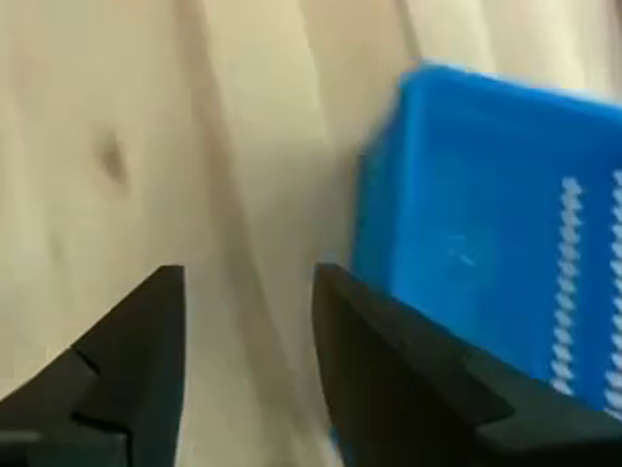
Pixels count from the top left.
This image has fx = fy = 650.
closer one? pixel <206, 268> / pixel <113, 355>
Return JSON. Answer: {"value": "pixel <113, 355>"}
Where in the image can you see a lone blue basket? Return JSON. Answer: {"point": [530, 262]}
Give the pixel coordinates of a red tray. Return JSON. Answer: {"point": null}
